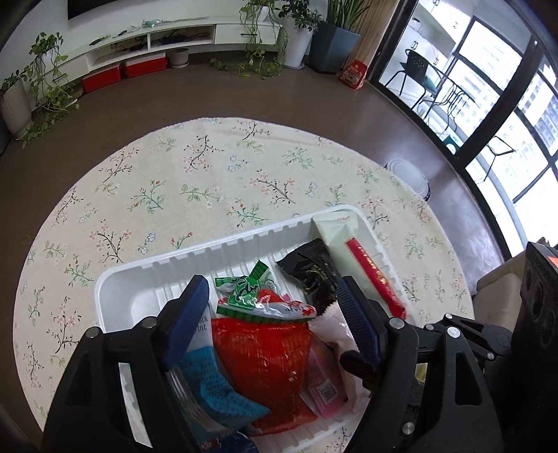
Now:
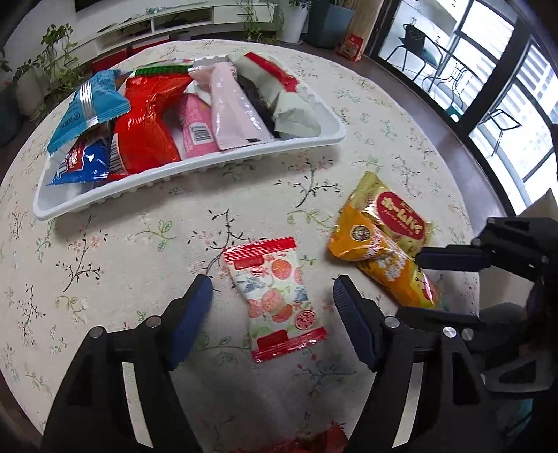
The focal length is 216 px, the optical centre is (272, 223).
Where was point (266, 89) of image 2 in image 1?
hidden
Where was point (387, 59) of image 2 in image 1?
[386, 84]
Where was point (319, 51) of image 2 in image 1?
[320, 77]
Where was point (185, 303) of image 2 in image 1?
on the gripper
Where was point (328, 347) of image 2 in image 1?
out of view
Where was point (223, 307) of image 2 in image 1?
out of view
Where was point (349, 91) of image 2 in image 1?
[414, 240]
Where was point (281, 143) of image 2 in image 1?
hidden
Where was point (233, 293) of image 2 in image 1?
out of view
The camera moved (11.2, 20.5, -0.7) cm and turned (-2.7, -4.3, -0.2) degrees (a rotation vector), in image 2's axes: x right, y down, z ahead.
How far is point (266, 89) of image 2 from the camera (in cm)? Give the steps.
In image 1: hidden, so can't triangulate
Depth by eye ≈ 17.0 cm
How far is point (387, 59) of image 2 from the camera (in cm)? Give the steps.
In image 1: (386, 84)
Lens distortion: too large to triangulate
Depth by eye ≈ 168.6 cm
